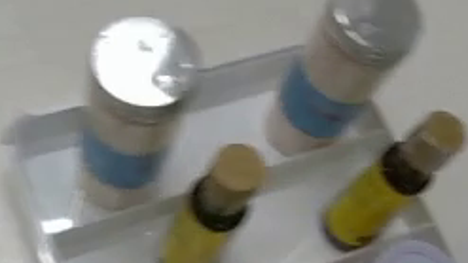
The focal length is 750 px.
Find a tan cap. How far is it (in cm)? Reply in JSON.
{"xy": [235, 178], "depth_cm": 38.1}
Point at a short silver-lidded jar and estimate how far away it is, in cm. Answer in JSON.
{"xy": [143, 57], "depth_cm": 39.6}
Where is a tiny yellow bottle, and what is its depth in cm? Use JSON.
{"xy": [398, 175], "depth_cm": 45.3}
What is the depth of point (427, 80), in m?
0.629
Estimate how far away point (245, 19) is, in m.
0.611
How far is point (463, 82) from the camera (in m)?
0.638
